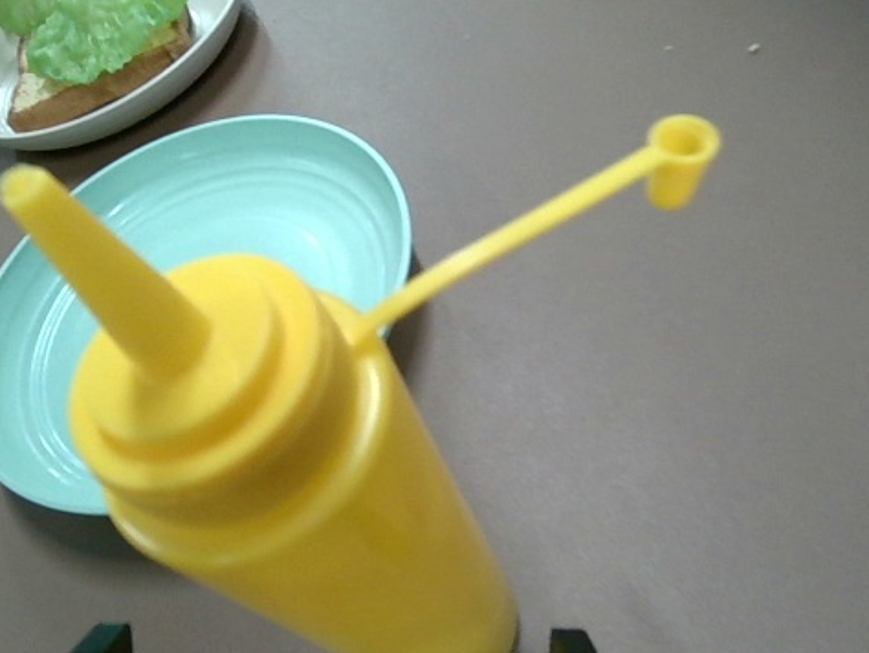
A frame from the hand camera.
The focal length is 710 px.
jaw alignment to the lettuce leaf ... 16 cm to the left; 24 cm up.
jaw tip to the yellow squeeze bottle distance ... 10 cm.
side shift to align with the mint-green plate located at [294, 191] ... 3 cm to the left.
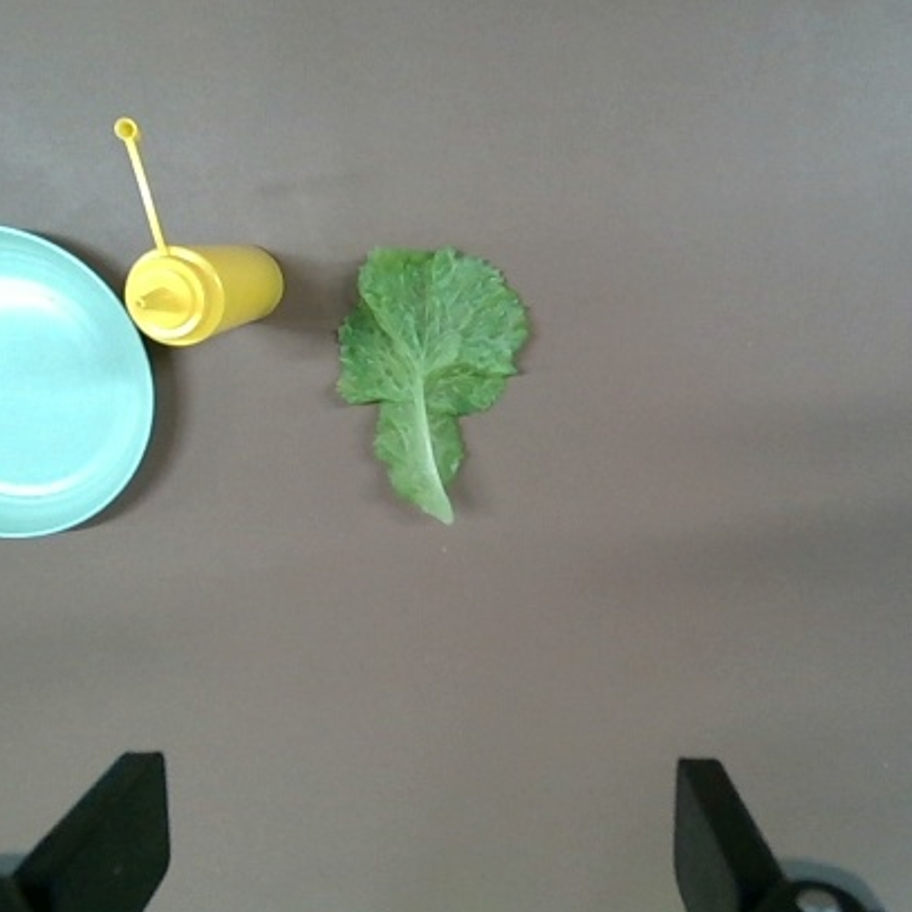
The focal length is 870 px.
jaw tip to the green lettuce leaf distance ... 41 cm.
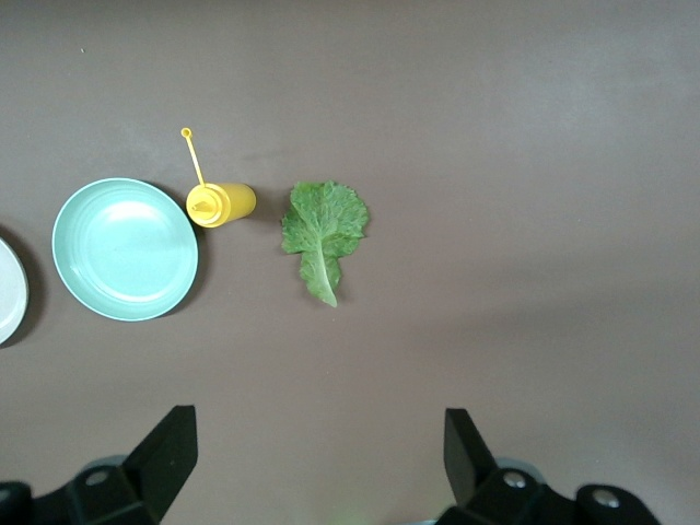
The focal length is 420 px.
jaw tip to the green lettuce leaf distance ... 44 cm.
